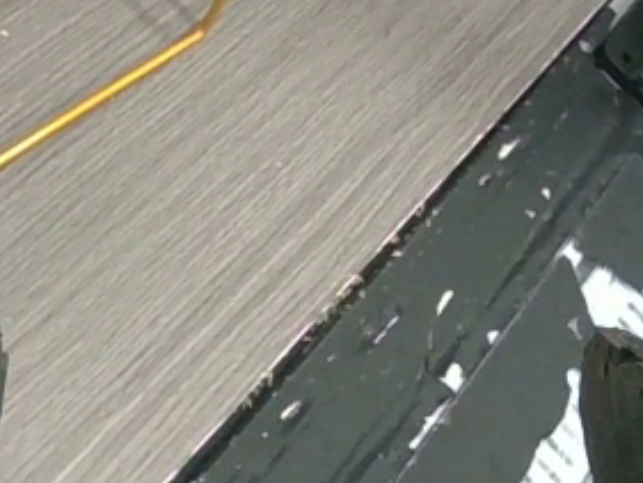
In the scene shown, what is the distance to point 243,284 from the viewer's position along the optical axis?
40.3cm

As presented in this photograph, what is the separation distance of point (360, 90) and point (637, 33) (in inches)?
7.10

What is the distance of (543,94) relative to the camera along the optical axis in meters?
0.510

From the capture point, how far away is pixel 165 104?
1.375 feet

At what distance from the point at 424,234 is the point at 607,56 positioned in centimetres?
16.6

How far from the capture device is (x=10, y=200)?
1.233 ft

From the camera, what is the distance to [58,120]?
1.290ft

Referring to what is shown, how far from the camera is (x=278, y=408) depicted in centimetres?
38.9

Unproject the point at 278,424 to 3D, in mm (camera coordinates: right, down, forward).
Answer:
(-17, 71, 387)

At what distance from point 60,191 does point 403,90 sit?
0.175m

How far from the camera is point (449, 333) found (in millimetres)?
434

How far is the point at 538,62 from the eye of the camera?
51.7cm

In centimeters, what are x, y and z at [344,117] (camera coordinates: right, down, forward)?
(1.0, -5.7, 45.4)

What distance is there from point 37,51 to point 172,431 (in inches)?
6.46

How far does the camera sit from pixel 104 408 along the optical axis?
362 mm

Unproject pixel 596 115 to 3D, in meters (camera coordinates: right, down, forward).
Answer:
(0.145, -0.067, 0.521)
